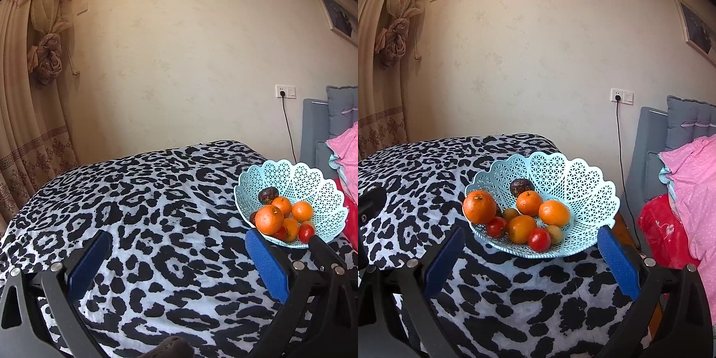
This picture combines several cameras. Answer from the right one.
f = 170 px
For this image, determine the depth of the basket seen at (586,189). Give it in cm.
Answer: roughly 28.2 centimeters
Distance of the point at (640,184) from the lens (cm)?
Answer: roughly 103.6 centimeters
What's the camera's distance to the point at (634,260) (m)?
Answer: roughly 0.068 meters
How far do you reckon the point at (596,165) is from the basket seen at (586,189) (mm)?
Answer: roughly 959 millimeters
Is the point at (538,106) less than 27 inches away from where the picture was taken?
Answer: nope
